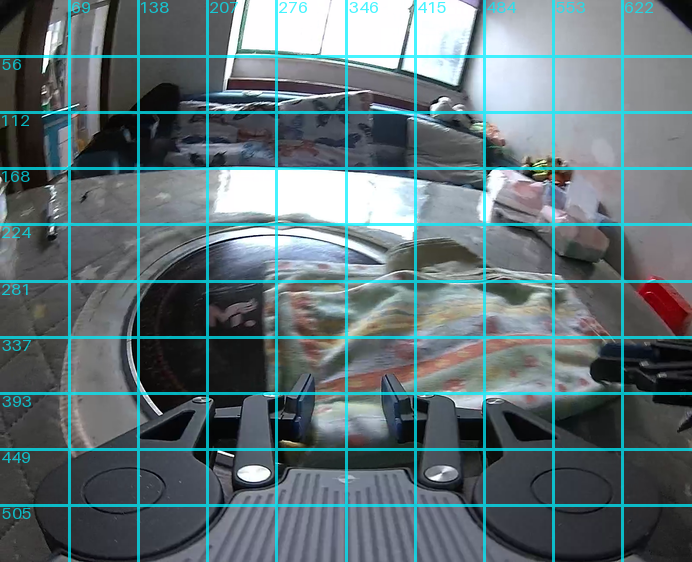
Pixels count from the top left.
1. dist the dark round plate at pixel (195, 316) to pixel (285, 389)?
~9.1 centimetres
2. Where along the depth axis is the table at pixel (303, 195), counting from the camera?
Somewhere near 40.2 centimetres.
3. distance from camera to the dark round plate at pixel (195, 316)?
Looks like 21.0 centimetres.
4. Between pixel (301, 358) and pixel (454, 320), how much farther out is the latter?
3.2 centimetres behind.
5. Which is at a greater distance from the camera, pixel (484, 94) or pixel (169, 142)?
pixel (484, 94)
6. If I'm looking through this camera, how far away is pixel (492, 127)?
Estimated at 207.9 centimetres.
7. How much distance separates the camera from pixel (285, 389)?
Roughly 17.2 centimetres.
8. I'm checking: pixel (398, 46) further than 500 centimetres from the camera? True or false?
False.
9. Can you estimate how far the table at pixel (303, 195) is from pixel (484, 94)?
I'd say 275.6 centimetres.
